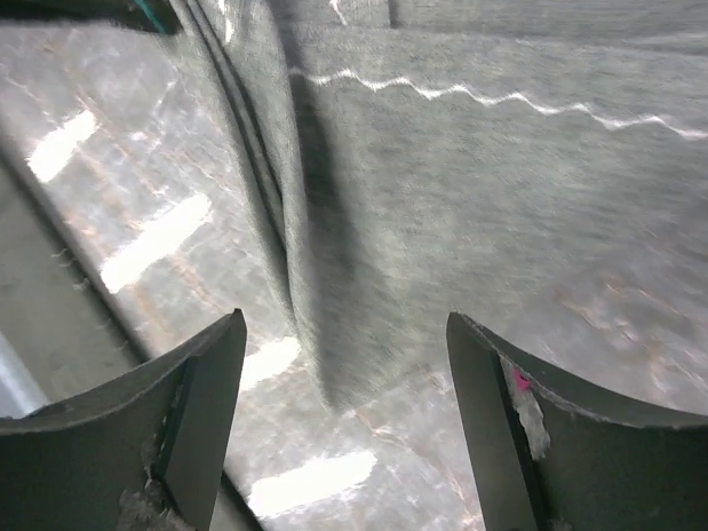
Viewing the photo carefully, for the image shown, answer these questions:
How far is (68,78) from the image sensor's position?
0.25 m

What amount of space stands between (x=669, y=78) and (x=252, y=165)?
0.17 m

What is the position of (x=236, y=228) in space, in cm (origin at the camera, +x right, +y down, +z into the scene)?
(-6.3, -2.0, 23.9)

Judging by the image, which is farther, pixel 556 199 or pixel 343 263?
pixel 343 263

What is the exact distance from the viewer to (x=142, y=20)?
0.18 metres

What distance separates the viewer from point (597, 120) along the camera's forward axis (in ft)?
0.56

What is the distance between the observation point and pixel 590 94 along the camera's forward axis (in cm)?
16.7

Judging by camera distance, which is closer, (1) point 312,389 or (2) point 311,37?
(2) point 311,37

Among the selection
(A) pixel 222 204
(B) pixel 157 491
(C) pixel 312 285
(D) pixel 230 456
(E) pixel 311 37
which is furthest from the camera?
(D) pixel 230 456

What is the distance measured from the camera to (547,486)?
7.7cm

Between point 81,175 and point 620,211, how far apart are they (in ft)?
0.94

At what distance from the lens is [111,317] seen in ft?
0.96

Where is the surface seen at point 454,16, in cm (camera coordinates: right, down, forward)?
(4.0, -9.8, 17.5)

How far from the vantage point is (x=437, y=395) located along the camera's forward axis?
227mm

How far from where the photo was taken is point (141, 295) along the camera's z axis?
278 millimetres

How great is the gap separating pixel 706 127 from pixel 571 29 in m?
0.06

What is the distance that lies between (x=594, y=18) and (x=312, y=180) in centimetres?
12.7

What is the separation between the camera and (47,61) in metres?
0.25

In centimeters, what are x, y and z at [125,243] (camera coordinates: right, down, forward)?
(-13.9, -1.4, 26.9)

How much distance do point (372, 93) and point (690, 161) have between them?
122 millimetres

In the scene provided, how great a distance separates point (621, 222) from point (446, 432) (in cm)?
13.1

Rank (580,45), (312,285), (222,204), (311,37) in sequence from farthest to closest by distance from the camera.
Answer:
1. (222,204)
2. (312,285)
3. (311,37)
4. (580,45)

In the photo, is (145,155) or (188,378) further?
(145,155)
